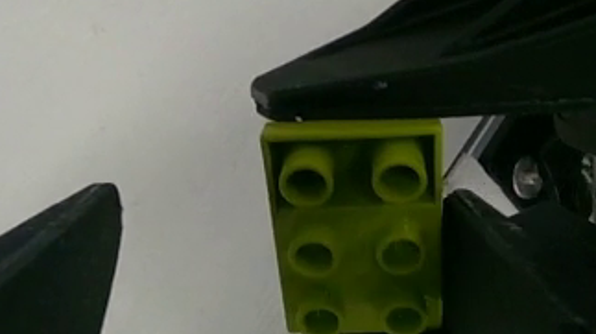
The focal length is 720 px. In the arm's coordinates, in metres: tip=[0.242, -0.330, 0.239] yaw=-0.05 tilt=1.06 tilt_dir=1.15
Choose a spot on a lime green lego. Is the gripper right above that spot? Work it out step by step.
Lime green lego: pixel (355, 229)
Going straight down, the gripper lands at: (273, 202)
Offset right in the picture ≈ 0.005 m
Offset up in the picture ≈ -0.004 m
Picture right, in the arm's axes = (cos(yaw), sin(yaw)) = (cos(-0.05), sin(-0.05)) = (0.999, -0.050)
Picture up, in the arm's axes = (-sin(yaw), cos(yaw)) = (0.050, 0.999)
Move = offset right × picture right + offset up × picture up = 0.005 × (0.999, -0.050) + (-0.004) × (0.050, 0.999) = (0.005, -0.004) m
New position = tip + move = (0.242, -0.330) + (0.005, -0.004) = (0.247, -0.334) m
Distance to move = √(0.005² + (-0.004)²) = 0.006 m
Lined up (within 0.02 m)? 0.006 < 0.02, so yes
